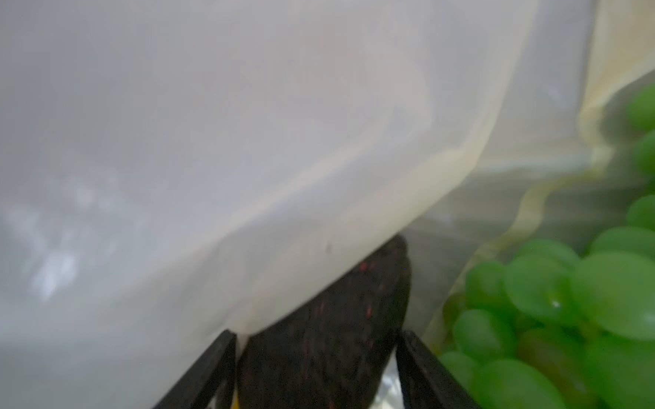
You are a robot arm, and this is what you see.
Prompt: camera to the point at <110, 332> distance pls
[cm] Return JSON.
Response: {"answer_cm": 16}

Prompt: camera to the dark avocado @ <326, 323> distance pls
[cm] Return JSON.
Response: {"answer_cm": 7}

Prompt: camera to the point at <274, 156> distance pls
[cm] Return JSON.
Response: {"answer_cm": 15}

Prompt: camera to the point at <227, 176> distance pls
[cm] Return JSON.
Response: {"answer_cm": 16}

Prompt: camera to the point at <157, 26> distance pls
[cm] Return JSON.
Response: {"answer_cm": 19}

